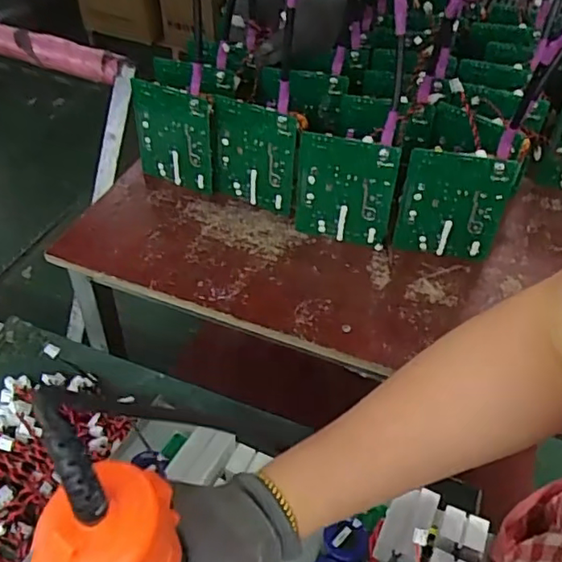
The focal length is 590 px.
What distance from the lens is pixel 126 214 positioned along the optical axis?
2.630 ft

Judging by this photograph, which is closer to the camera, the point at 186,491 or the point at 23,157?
the point at 186,491

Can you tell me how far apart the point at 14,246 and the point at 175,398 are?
1.530 m

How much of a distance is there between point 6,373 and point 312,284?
37.9 cm

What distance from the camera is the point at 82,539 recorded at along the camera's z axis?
192 millimetres

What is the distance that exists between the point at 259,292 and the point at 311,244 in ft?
0.371

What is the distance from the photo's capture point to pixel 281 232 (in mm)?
796

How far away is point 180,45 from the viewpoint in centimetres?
237.6

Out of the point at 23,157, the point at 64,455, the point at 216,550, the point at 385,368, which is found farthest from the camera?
the point at 23,157

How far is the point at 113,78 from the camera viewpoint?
996mm

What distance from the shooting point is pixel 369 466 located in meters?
0.325

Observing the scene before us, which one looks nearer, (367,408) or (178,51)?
(367,408)

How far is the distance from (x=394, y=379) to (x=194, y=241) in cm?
46.4

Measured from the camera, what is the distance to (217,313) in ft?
2.285

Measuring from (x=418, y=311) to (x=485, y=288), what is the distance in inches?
3.98

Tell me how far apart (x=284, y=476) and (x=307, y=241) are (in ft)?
1.602

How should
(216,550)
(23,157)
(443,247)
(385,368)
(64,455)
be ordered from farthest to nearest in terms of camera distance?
(23,157) > (443,247) > (385,368) > (216,550) > (64,455)

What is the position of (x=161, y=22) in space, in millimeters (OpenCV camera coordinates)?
(-463, -998, 2269)

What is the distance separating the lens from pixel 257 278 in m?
0.734

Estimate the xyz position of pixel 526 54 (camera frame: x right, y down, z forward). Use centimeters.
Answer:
(37.4, -34.5, 89.4)

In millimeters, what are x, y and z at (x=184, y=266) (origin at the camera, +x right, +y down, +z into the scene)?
(-121, -18, 738)

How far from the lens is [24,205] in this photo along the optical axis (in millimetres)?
2055
